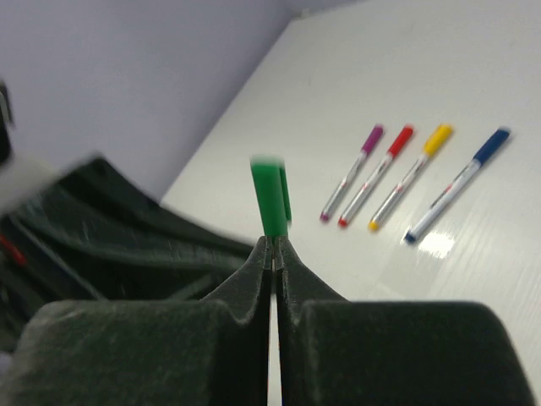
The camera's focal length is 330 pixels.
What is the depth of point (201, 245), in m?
0.160
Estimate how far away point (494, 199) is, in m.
0.294
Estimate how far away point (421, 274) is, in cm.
29.9
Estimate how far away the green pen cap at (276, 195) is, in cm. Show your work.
True span ≈ 1.4 cm
Edge pixels: (257, 198), (288, 194)
Apparent span = √((288 − 257)² + (198 − 194)²) = 31 px
Distance from the camera = focal length × true span ÷ apparent span = 330 × 1.4 ÷ 31 = 14.9 cm
